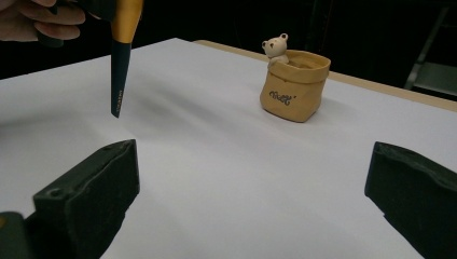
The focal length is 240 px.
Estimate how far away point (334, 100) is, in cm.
36.8
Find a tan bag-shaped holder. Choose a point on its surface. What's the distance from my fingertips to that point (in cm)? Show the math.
Where the fingertips would meet: pixel (246, 143), depth ≈ 11.2 cm
Tan bag-shaped holder: pixel (291, 94), depth ≈ 29.9 cm
Ahead = object depth - fingertip depth = 29.9 - 11.2 = 18.7 cm
Right of the fingertips ≈ 7.2 cm
Down from the fingertips ≈ -5.1 cm
Straight-line distance = √(ahead² + right² + down²) = √(18.7² + 7.2² + (-5.1)²) = 20.7 cm
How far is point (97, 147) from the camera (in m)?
0.281
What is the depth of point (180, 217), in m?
0.202
